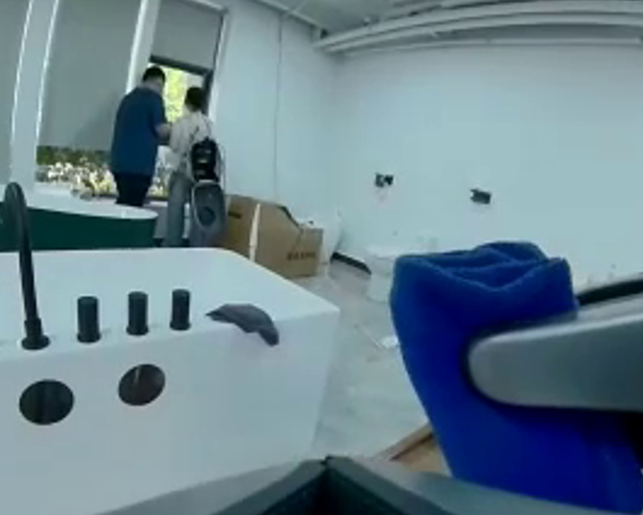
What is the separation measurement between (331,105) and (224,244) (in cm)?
233.7

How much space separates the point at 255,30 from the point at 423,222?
2694mm

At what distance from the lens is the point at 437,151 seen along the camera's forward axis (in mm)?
3423

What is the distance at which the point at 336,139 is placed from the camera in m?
4.388

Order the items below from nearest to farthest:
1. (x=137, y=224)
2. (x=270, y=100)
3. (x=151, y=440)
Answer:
1. (x=151, y=440)
2. (x=137, y=224)
3. (x=270, y=100)

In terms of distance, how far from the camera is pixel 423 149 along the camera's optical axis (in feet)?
11.611

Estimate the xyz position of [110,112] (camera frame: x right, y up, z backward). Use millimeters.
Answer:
(-2019, 1409, -3162)

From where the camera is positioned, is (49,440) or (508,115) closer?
(49,440)

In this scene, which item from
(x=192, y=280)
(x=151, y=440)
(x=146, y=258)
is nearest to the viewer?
(x=151, y=440)

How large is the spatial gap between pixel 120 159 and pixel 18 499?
2788 millimetres

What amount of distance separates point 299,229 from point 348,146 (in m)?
1.473

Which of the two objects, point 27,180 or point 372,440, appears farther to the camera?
point 27,180

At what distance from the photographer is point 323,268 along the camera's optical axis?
3982mm

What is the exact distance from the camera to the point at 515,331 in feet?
0.357

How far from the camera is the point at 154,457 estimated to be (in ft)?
2.630

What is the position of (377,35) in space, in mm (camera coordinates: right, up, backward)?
(558, 2258, -3424)

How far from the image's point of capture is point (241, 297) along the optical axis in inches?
41.71

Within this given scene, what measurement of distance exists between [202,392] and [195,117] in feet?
9.227

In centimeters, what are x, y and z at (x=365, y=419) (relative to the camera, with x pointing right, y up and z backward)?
(19.1, -70.3, -150.8)

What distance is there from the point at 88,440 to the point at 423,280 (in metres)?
0.877

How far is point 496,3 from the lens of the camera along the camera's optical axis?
2442 millimetres

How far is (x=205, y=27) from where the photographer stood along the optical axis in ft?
11.233

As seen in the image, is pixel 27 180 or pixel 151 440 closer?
pixel 151 440
